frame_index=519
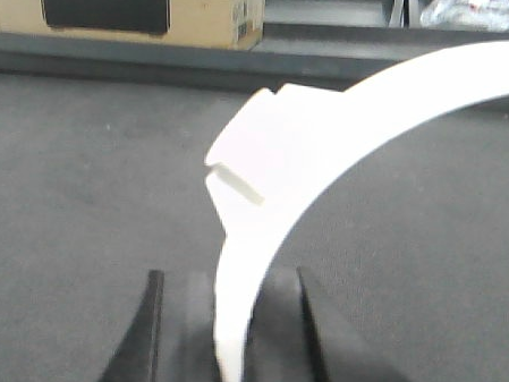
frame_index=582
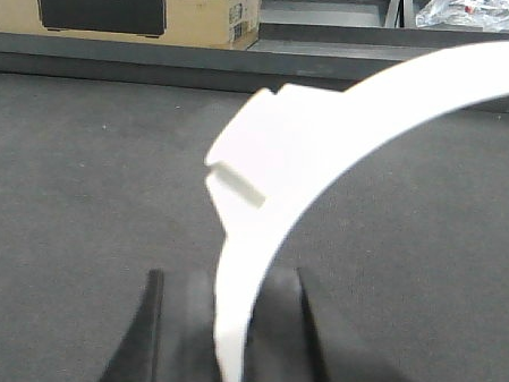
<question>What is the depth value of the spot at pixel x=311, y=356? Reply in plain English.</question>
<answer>The scene depth at the spot at pixel x=311, y=356 is 3 in.</answer>
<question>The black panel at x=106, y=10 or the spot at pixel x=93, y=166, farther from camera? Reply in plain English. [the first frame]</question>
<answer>Out of the black panel at x=106, y=10 and the spot at pixel x=93, y=166, the one further from the camera is the black panel at x=106, y=10.</answer>
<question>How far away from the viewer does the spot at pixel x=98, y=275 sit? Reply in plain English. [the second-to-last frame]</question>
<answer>The spot at pixel x=98, y=275 lies at roughly 23 in from the camera.</answer>
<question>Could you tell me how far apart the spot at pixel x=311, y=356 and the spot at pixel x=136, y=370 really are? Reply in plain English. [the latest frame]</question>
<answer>The spot at pixel x=311, y=356 and the spot at pixel x=136, y=370 sit about 1 in from each other.</answer>
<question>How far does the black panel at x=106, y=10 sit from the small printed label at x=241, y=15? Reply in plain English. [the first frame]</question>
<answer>The direct distance between the small printed label at x=241, y=15 and the black panel at x=106, y=10 works out to 9 in.</answer>
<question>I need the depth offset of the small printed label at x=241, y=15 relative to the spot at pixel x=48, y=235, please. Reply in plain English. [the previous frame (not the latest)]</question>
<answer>Compared with the spot at pixel x=48, y=235, the small printed label at x=241, y=15 is farther from the lens by 13 in.</answer>
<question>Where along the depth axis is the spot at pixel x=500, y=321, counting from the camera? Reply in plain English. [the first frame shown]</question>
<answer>The spot at pixel x=500, y=321 has a depth from the camera of 21 in.</answer>
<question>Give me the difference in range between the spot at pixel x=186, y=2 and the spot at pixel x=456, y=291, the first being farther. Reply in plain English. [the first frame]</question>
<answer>The extra depth of the spot at pixel x=186, y=2 over the spot at pixel x=456, y=291 is 14 in.</answer>
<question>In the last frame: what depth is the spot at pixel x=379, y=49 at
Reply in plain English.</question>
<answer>The distance between the lens and the spot at pixel x=379, y=49 is 43 in.</answer>
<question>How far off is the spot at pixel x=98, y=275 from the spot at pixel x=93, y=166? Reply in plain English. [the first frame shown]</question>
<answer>Taking depth into account, the spot at pixel x=93, y=166 and the spot at pixel x=98, y=275 are 9 in apart.</answer>
